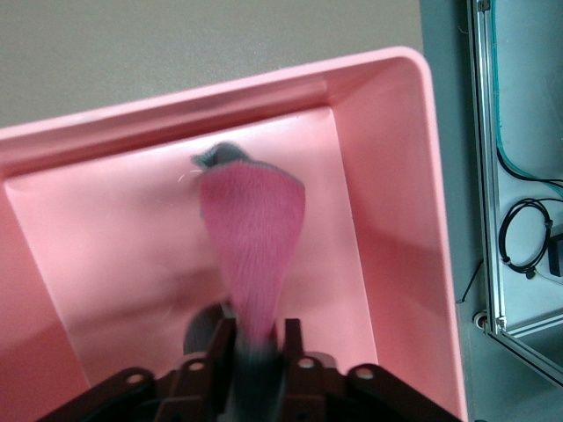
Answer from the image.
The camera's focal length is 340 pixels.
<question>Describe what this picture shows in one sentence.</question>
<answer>A black gripper holds a brush with pink bristles over a pink bin, with a metal frame and coiled black cable off to the right.</answer>
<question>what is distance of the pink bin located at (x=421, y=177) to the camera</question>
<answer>I'd say 0.164 metres.</answer>
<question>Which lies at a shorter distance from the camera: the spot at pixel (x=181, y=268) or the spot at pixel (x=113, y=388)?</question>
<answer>It looks like the spot at pixel (x=113, y=388) is nearer.</answer>
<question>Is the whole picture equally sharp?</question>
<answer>No, the image is a bit soft overall, and the lower part of the item between the jaws is especially blurry.</answer>
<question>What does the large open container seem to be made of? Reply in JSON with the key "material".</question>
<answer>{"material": "plastic"}</answer>
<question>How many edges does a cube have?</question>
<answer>Twelve edges</answer>
